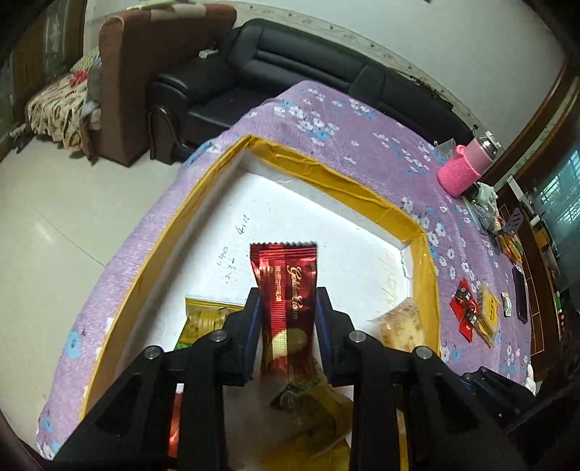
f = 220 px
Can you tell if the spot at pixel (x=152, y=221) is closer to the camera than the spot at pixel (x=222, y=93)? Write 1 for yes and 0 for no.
1

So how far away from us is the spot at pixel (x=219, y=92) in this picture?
~95.6 cm

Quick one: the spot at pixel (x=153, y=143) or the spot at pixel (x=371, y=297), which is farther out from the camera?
The spot at pixel (x=153, y=143)

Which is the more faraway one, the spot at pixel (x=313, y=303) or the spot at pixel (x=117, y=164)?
The spot at pixel (x=117, y=164)

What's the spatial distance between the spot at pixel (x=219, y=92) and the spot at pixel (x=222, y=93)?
~3.6 cm

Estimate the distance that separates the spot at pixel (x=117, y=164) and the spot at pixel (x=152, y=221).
~132.6 cm

